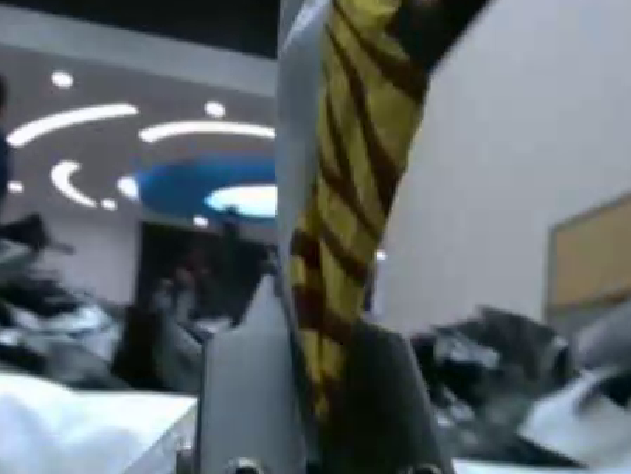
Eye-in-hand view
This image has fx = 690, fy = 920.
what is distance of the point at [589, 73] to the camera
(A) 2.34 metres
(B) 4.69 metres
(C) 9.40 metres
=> (A) 2.34 metres
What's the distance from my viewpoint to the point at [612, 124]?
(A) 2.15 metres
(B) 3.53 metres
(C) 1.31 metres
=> (A) 2.15 metres
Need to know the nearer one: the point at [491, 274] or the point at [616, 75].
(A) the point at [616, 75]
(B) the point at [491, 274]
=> (A) the point at [616, 75]
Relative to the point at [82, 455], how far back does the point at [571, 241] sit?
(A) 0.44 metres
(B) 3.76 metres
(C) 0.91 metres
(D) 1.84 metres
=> (D) 1.84 metres
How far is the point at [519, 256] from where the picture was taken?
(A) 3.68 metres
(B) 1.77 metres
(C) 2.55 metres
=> (C) 2.55 metres
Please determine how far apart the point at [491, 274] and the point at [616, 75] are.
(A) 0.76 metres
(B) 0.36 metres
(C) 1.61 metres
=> (A) 0.76 metres
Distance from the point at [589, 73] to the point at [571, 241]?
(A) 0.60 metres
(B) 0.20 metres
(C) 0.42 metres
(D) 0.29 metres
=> (C) 0.42 metres
